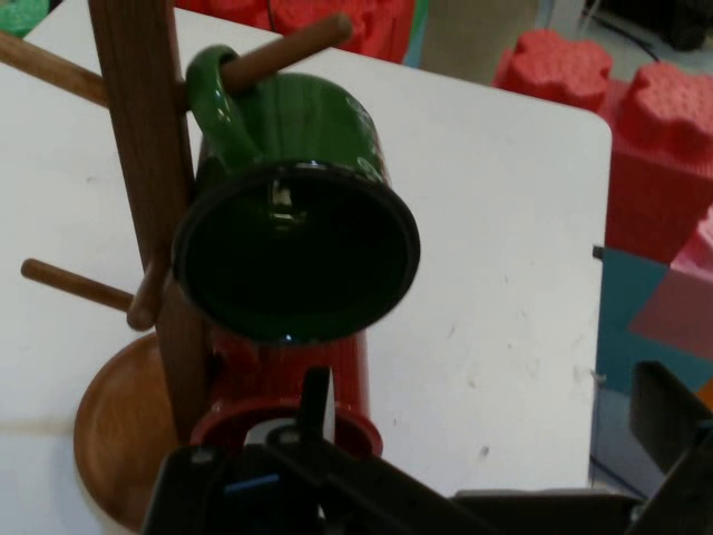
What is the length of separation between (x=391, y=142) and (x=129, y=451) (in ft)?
1.191

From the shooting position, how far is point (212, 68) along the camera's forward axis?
0.219 meters

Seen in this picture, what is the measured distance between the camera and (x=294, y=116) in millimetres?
236

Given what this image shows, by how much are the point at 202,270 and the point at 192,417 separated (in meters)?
0.164

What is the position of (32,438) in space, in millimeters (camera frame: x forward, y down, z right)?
(432, 109, -206)

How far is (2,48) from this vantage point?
0.679 ft

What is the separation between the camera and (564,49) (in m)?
0.824

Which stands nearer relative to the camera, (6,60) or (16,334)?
(6,60)

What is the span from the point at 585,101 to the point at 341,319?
615 mm

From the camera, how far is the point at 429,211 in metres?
0.585

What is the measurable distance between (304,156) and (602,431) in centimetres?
97.3

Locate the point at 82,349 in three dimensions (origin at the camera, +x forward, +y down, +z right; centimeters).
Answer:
(47.5, 5.8, -19.2)

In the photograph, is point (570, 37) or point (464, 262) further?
point (570, 37)

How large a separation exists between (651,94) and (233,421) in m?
0.666

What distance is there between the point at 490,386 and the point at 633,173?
444mm

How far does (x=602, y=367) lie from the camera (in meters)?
1.065

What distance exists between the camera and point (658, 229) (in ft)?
2.772

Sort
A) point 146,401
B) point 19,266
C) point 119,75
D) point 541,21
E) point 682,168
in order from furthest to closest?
point 541,21, point 682,168, point 19,266, point 146,401, point 119,75

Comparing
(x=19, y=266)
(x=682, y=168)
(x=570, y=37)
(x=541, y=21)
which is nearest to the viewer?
(x=19, y=266)

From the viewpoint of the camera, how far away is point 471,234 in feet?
1.875

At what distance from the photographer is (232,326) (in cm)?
26.3

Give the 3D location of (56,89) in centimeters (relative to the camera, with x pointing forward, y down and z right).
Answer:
(64.4, -16.8, -28.5)

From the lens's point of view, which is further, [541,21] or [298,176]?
[541,21]
